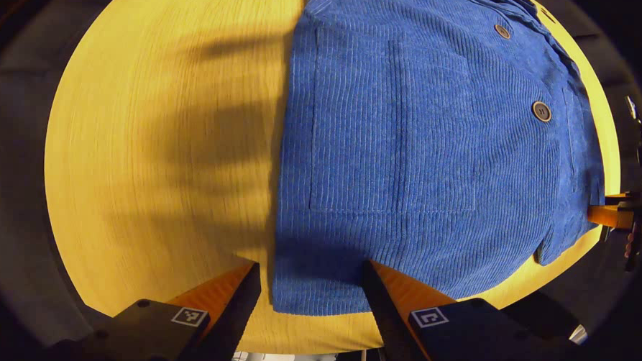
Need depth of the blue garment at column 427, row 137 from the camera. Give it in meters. 0.135
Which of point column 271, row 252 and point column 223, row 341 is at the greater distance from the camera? point column 271, row 252
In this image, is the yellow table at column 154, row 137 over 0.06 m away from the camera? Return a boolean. true
